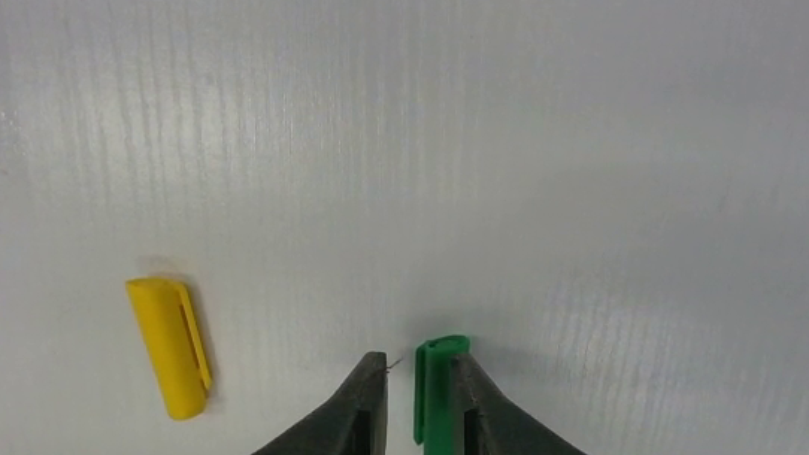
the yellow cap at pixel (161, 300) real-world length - 4 centimeters
